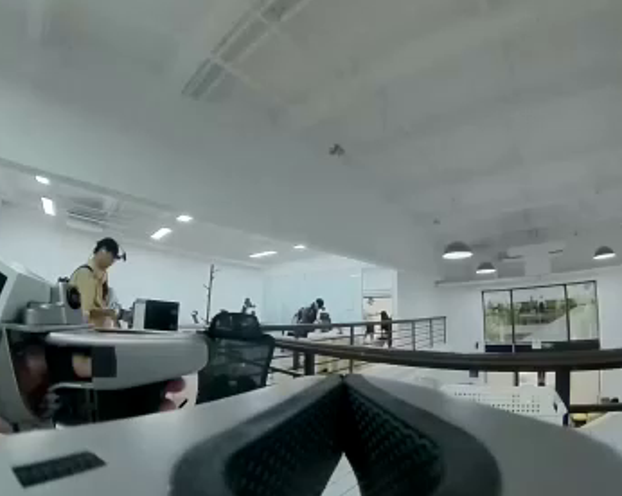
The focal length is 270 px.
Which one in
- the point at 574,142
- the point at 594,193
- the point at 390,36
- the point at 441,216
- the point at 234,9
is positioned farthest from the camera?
the point at 441,216

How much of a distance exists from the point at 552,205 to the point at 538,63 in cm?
366.2

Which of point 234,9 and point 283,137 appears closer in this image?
point 234,9

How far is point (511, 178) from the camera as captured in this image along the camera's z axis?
3.876 meters

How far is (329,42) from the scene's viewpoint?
2190mm

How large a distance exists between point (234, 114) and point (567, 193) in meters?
5.842

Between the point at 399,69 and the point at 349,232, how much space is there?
8.959ft

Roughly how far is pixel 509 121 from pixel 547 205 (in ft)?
9.154

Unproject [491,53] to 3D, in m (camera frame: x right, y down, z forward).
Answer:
(1.735, -1.964, 1.954)

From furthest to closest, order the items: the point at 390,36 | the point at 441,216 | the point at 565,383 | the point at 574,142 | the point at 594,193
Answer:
the point at 441,216 > the point at 594,193 > the point at 574,142 > the point at 390,36 > the point at 565,383

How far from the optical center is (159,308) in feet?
7.371

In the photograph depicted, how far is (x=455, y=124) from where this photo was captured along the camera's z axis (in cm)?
309.0

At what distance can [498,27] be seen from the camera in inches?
64.95

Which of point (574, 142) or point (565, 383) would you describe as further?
point (574, 142)

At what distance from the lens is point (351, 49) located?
2.252 metres

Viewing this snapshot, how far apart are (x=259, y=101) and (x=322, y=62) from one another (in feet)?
3.218

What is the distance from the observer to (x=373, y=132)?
3.509 metres

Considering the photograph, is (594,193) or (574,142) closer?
(574,142)

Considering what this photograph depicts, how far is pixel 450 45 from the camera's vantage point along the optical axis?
1.986 meters

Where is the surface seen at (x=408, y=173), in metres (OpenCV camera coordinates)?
(1.690, -1.313, 4.397)

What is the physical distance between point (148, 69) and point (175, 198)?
4.783 feet

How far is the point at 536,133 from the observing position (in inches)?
110.91

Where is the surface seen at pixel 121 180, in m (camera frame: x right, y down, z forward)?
(-1.875, -0.645, 2.387)
